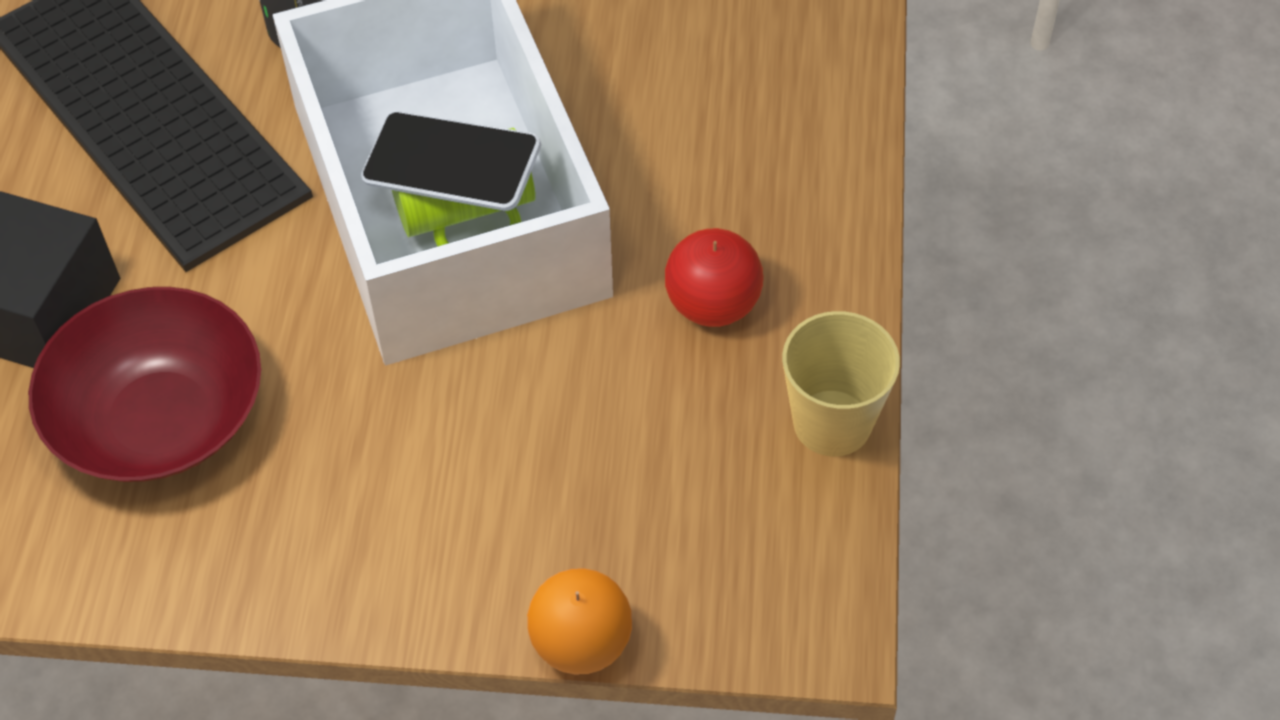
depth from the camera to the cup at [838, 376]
156 centimetres

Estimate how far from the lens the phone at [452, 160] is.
158 centimetres

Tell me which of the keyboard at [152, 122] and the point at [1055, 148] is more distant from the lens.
the point at [1055, 148]

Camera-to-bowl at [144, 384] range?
158 centimetres

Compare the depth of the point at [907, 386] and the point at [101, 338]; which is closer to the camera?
the point at [101, 338]

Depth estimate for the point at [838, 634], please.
146 centimetres

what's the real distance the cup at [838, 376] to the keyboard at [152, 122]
66 centimetres

